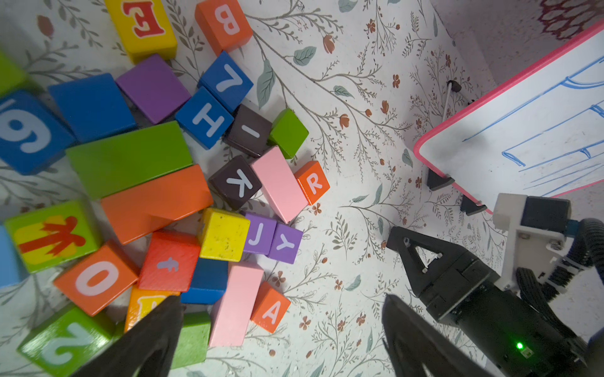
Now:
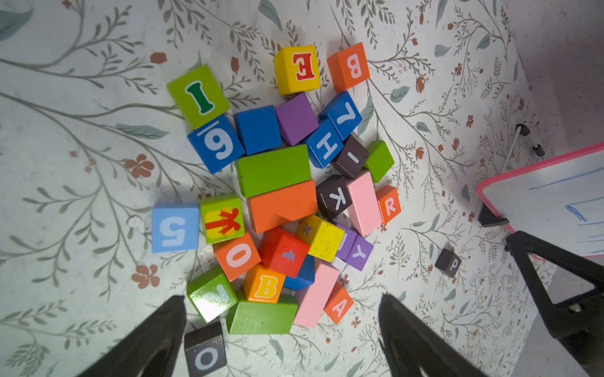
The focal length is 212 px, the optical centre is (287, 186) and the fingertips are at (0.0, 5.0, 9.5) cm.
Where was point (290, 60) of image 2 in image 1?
[119, 10]
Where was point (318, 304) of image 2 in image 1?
[243, 314]
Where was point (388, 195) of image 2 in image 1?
[308, 171]
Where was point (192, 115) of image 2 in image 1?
out of view
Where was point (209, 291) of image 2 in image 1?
[56, 336]
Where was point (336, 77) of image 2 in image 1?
[208, 36]
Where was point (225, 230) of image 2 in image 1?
[59, 248]
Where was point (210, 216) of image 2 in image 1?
[24, 234]
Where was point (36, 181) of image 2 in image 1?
out of view
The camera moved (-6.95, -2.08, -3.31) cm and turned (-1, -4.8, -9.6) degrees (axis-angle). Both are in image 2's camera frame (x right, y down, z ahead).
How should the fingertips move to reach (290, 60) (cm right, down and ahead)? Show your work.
Match in image 1: (119, 10)
Lens distortion: small
With the camera's turn undone = (119, 10) rotated by (1, 4.8, 9.6) degrees = (174, -10)
Disparity in x = 174 - 290 = -116 px
Pixels from centre = 174 - 287 = -113 px
Depth = (focal length * move right - pixels from centre * move ahead) / disparity = (212 * (-6.95) - (-113) * (-3.31)) / (-116) = (-1473.4 - 374.03) / (-116) = -1847.43 / (-116) = 15.9 cm
Right of the camera ≈ 0.3 cm
Down from the camera ≈ -8.9 cm
From the fingertips = (right, down, depth) - fingertips = (0.3, -8.9, 15.9) - (0.0, 5.0, 9.5) = (0.3, -13.9, 6.4) cm
If I closed now, would that point be between the fingertips? no
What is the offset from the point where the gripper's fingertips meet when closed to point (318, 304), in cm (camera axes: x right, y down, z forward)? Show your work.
Match in image 1: (243, 314)
Lens distortion: small
With the camera's turn undone = (243, 314) rotated by (1, 4.8, 9.6) degrees = (242, 299)
Disparity in x = 242 - 318 = -76 px
Pixels from centre = 242 - 287 = -45 px
Depth = (focal length * move right - pixels from centre * move ahead) / disparity = (212 * (-6.95) - (-45) * (-3.31)) / (-76) = (-1473.4 - 148.95) / (-76) = -1622.35 / (-76) = 21.3 cm
Right of the camera ≈ 3.1 cm
Down from the camera ≈ 11.1 cm
From the fingertips = (right, down, depth) - fingertips = (3.1, 11.1, 21.3) - (0.0, 5.0, 9.5) = (3.1, 6.1, 11.8) cm
If I closed now, would that point be between the fingertips? no
